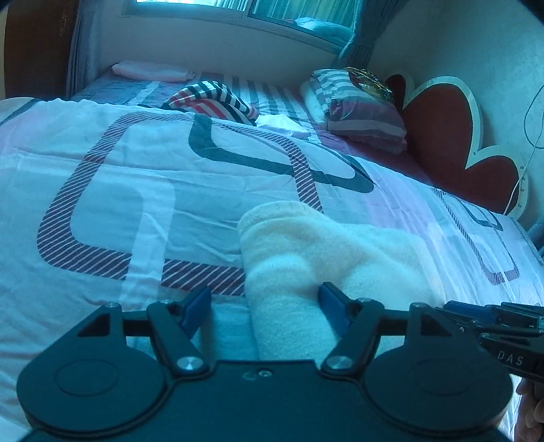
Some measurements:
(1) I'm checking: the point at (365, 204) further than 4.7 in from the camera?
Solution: yes
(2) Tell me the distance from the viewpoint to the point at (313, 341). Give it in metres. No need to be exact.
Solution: roughly 0.12 m
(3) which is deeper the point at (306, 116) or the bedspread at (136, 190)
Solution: the point at (306, 116)
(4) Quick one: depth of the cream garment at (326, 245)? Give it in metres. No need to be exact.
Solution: roughly 0.17 m
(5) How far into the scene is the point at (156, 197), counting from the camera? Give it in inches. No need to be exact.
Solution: roughly 8 in
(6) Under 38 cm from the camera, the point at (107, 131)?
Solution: yes
